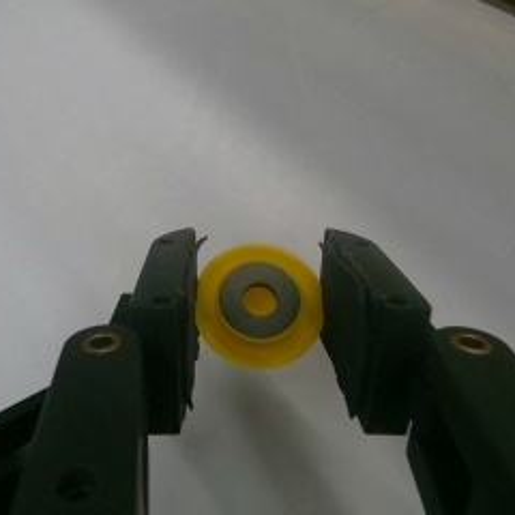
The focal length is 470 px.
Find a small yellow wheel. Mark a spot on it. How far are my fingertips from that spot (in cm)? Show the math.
Where the fingertips would meet: at (259, 284), depth ≈ 11.2 cm
Small yellow wheel: at (258, 312), depth ≈ 8.9 cm
Forward = object depth − fingertip depth = 8.9 − 11.2 = -2.3 cm
Right of the fingertips ≈ -0.2 cm
Down from the fingertips ≈ 0.4 cm
Total distance = √(forward² + right² + down²) = √((-2.3)² + (-0.2)² + 0.4²) = 2.3 cm
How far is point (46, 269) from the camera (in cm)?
14.8
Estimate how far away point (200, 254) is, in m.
0.151
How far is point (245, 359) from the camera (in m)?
0.088
